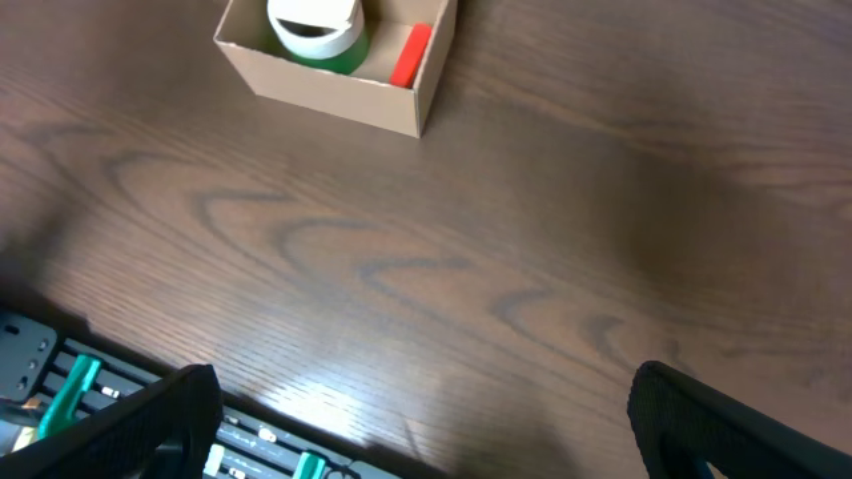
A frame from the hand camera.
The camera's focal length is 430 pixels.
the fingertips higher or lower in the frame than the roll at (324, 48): lower
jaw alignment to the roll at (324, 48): 10 cm to the left, then 6 cm up
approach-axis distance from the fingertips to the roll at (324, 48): 38 cm
